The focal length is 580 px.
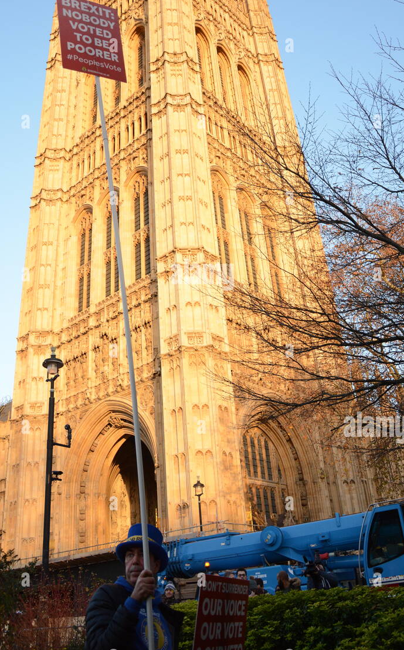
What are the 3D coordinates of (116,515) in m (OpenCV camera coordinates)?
(-4.01, 8.97, 27.89)

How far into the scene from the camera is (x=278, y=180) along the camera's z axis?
996 centimetres

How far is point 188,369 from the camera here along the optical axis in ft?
72.2

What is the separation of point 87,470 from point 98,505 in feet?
5.37

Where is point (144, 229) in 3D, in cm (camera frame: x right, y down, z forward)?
(-282, -466, 2848)

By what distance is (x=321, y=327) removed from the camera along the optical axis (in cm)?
789

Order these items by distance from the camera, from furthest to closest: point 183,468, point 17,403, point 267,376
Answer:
point 17,403 > point 267,376 > point 183,468

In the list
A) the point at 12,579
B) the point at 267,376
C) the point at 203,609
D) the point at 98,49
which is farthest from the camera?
the point at 267,376

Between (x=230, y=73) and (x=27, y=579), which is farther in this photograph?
(x=230, y=73)

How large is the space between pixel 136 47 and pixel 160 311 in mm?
20537

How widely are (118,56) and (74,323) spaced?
2321 cm

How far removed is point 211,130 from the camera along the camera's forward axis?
31.2m

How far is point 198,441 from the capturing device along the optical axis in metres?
21.0

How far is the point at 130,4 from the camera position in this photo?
119ft

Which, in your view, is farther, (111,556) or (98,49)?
(111,556)

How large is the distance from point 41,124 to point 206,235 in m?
18.9

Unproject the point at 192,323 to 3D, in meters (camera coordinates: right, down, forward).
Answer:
(-0.37, -0.08, 22.92)

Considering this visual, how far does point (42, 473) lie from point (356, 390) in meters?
22.8

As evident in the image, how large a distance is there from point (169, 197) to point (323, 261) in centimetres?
1734

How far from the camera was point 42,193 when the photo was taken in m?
34.3

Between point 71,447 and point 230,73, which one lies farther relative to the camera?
point 230,73

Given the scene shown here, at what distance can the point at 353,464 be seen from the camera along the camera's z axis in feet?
88.7

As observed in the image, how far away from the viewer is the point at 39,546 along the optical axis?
25644 mm
